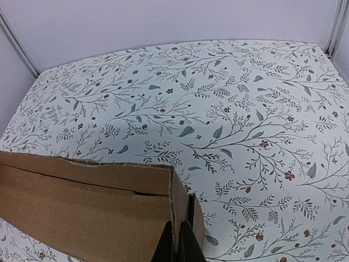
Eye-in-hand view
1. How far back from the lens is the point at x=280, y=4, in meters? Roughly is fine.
About 0.41 m.
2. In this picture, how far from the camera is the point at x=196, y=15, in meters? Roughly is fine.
About 0.49 m.
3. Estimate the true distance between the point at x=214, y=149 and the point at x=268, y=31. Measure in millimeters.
About 444 mm.
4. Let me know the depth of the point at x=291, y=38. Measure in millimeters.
About 497 mm.
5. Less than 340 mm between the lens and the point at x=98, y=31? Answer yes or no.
No.
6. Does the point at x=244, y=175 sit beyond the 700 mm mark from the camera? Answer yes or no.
No.
